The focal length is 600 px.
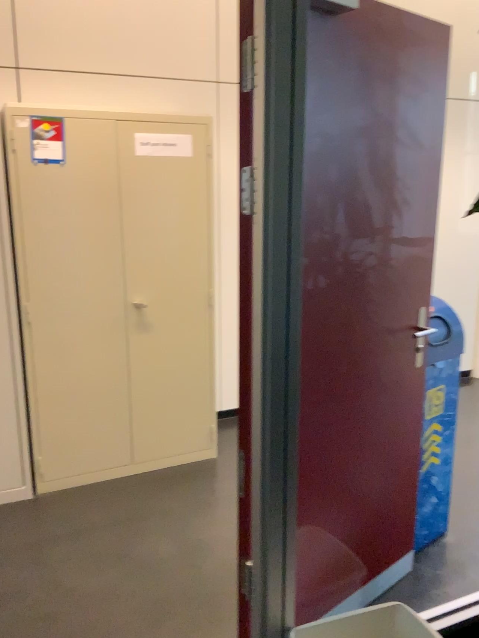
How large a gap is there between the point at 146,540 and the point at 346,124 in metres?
1.95

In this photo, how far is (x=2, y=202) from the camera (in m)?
2.72

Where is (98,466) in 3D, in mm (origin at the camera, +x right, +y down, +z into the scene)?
(-752, 790, 3223)

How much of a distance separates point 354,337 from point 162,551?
134 cm

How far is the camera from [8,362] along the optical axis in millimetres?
2880

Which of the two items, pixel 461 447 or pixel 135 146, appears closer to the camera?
pixel 135 146

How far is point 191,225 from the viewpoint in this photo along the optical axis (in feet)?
10.4

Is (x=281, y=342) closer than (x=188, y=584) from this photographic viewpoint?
Yes

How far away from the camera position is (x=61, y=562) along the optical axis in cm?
253

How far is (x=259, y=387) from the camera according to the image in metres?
1.59

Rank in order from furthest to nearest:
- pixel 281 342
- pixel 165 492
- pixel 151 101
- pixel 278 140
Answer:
pixel 151 101
pixel 165 492
pixel 281 342
pixel 278 140

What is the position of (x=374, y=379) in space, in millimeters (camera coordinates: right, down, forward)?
(469, 212, 2096)

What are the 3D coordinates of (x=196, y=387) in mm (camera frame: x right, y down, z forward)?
(-239, 389, 3385)

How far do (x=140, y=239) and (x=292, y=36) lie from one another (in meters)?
1.78

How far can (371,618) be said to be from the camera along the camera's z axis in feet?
6.02

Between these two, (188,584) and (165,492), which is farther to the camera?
(165,492)

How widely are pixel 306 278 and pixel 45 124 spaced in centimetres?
180

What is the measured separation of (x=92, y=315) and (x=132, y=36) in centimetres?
156

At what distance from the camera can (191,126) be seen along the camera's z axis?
10.0ft

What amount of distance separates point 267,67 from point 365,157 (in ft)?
1.88

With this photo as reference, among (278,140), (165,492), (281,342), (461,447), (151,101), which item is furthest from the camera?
(461,447)

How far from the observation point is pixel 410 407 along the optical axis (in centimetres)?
227

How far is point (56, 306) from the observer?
117 inches
